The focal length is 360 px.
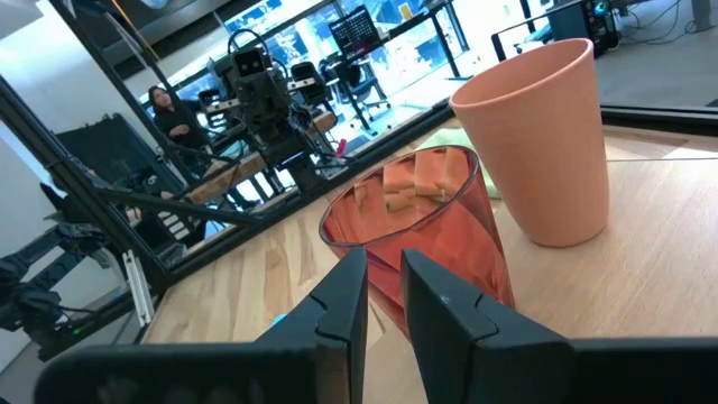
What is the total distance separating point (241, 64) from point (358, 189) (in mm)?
444

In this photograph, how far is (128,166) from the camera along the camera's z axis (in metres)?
1.852

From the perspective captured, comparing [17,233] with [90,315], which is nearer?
[90,315]

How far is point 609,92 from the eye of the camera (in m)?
2.518

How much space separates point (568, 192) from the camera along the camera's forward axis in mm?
225

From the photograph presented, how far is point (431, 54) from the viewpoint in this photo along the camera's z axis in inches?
178.87

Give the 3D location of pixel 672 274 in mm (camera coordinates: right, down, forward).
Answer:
(174, 40, 200)

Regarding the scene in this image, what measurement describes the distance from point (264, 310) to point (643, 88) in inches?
112.33

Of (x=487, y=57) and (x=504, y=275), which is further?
(x=487, y=57)

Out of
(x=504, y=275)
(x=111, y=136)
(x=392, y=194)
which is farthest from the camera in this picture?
(x=111, y=136)

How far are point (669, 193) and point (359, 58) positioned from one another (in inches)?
176.15

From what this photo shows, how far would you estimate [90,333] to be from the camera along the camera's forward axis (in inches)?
28.73

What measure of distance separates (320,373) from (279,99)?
552 mm

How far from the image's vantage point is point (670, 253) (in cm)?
21.2

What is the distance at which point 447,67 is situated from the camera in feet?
15.113

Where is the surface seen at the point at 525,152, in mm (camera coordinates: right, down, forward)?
(98, -29, 213)

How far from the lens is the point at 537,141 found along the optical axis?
0.207 metres

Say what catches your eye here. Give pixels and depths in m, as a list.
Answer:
- red cup (438,226): 0.154 m
